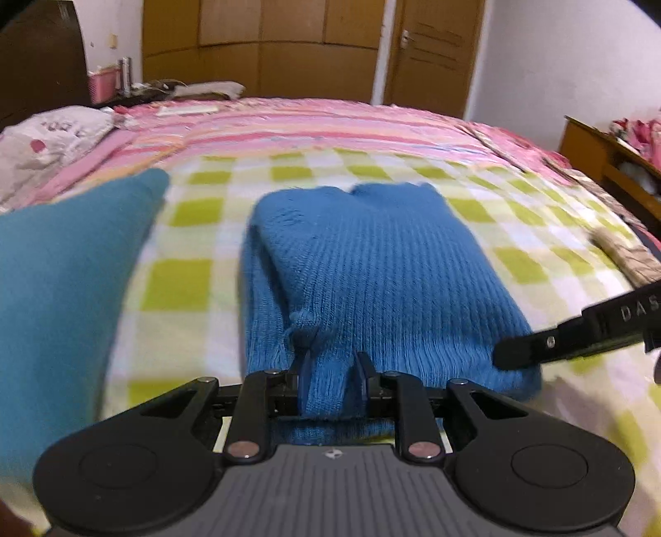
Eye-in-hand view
The segment joining the teal garment located at (x=70, y=280) and the blue sweater located at (x=372, y=280) has a length of 7.0 inches.
From the camera's viewpoint, the closer of the checked bedspread located at (x=186, y=285) and the blue sweater located at (x=372, y=280) is the blue sweater.
The distance between the camera and the teal garment located at (x=70, y=280) comes out to 5.2 inches.
